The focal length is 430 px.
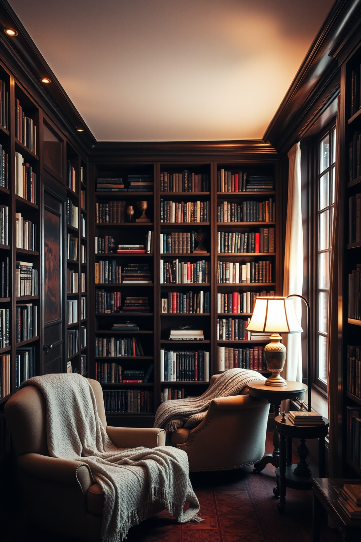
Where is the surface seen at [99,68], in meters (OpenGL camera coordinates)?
(-0.54, 1.34, -2.85)

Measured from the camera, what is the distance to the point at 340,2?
2131 mm

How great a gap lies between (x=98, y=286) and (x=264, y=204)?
6.38ft

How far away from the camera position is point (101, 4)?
219 centimetres

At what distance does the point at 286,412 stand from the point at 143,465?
6.26 feet

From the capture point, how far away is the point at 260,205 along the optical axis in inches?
177

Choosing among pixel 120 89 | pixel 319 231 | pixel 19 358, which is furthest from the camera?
pixel 319 231

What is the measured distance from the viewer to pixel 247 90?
10.6ft

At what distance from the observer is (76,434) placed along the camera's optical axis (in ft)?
8.57

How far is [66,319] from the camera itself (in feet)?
11.9

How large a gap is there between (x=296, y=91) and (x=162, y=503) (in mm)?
2834

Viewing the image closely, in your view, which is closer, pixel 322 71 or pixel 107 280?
pixel 322 71

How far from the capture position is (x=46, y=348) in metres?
3.10

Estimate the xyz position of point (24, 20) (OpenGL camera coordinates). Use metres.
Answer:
(-0.84, 1.35, -2.33)

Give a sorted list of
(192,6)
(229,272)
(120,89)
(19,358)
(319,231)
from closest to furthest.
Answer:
(192,6), (19,358), (120,89), (319,231), (229,272)

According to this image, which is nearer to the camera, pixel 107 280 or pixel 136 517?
pixel 136 517

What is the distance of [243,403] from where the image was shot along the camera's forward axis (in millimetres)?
3090

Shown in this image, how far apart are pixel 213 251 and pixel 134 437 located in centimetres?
218

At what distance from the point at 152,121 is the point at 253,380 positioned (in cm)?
236

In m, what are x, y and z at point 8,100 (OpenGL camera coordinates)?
(-1.00, 0.99, -2.51)

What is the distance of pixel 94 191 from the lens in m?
4.52

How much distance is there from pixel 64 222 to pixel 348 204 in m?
2.26

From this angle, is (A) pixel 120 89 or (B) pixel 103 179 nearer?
(A) pixel 120 89
